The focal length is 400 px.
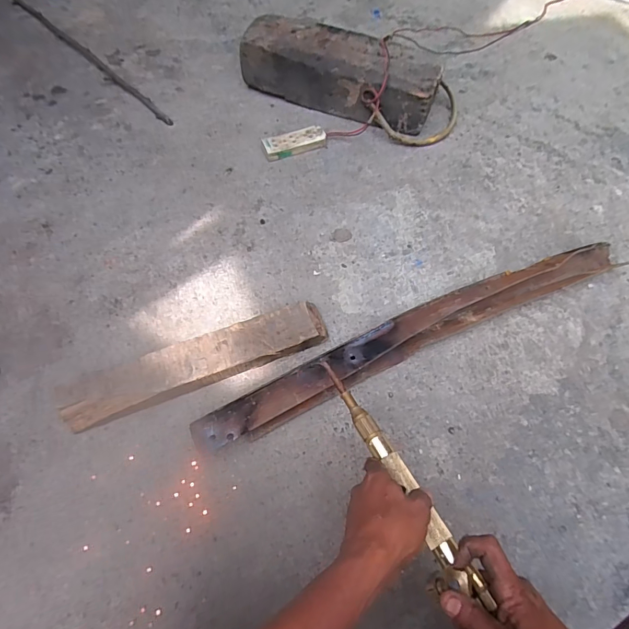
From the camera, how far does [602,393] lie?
62.1cm

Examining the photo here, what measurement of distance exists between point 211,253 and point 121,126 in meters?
0.417

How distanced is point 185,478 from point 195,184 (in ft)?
1.855

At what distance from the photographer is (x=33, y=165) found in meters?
0.853

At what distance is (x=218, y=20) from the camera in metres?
1.117

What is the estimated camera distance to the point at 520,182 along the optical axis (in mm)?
835

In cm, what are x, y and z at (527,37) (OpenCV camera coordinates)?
(57.8, -74.9, 107.6)

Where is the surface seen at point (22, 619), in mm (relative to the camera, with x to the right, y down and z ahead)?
(-350, 366, 489)

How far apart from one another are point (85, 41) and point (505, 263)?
1171mm

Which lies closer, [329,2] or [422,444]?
[422,444]

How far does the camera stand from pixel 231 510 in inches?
21.71

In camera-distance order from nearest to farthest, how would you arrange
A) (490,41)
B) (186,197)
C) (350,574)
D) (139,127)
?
1. (350,574)
2. (186,197)
3. (139,127)
4. (490,41)

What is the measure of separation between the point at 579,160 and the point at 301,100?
2.067 feet

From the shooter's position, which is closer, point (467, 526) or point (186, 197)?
point (467, 526)

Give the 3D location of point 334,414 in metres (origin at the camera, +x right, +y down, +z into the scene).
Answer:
(0.030, 0.152, 0.613)

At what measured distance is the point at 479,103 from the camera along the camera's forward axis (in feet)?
3.093

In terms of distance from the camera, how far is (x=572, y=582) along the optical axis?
19.93 inches

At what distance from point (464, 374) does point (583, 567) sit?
11.35 inches

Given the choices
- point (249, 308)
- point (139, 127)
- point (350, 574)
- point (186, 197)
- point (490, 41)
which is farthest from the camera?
point (490, 41)

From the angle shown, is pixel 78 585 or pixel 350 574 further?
pixel 78 585

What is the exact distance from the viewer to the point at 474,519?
54.1 cm

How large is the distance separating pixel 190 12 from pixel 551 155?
102.7cm

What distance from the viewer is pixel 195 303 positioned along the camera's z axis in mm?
704
